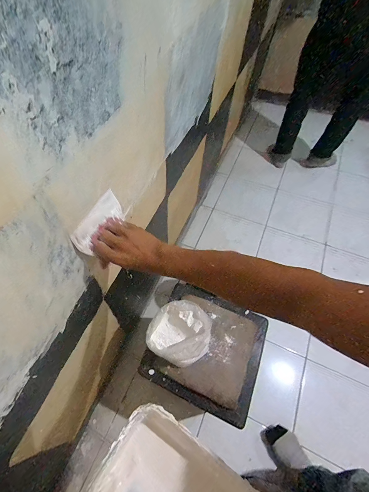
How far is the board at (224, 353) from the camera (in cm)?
69.3
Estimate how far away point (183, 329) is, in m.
0.633
